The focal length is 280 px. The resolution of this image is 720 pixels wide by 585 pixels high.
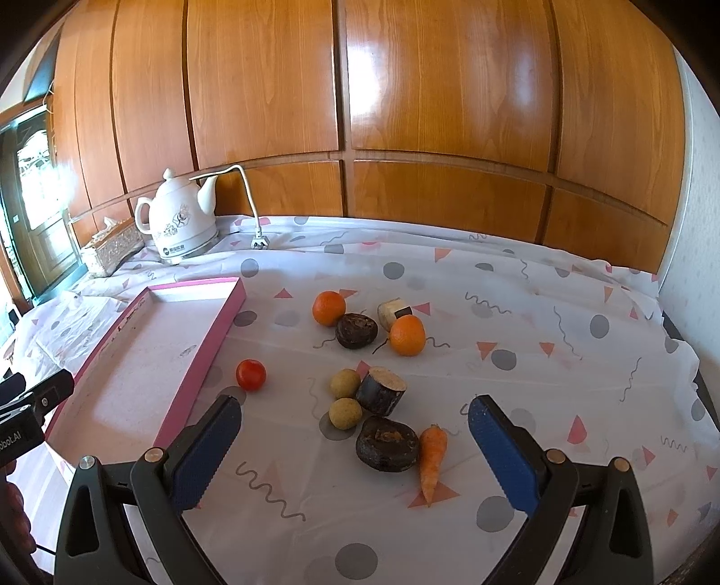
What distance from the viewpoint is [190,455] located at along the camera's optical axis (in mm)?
66

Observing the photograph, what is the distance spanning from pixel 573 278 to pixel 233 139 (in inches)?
27.61

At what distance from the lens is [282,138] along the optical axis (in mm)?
454

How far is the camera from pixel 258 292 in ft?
1.22

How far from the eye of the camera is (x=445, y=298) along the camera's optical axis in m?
0.36

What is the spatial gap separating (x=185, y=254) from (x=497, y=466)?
23.74 inches

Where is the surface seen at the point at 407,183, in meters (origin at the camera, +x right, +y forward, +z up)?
(0.097, 0.459, 0.237)

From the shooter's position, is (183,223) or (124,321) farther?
(183,223)

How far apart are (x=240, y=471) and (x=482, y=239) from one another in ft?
1.66

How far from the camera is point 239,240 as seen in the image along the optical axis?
0.54m

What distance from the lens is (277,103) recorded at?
40.7 cm

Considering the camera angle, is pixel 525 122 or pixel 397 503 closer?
pixel 397 503

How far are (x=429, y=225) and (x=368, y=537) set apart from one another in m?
0.49

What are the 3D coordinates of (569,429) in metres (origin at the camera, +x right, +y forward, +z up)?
(0.204, 0.186, -0.110)

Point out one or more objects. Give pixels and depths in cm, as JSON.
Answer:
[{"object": "pale chunk", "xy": [394, 312], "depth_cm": 29.5}, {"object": "carrot", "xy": [432, 457], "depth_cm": 17.5}, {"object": "cut dark chunk", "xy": [381, 389], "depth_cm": 20.7}, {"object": "red tomato", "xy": [251, 375], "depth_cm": 23.5}, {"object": "shallow pink-edged tray", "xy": [227, 311], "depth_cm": 30.6}]

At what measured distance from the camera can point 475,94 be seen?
0.32m

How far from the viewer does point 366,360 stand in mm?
275

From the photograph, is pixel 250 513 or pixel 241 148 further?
pixel 241 148
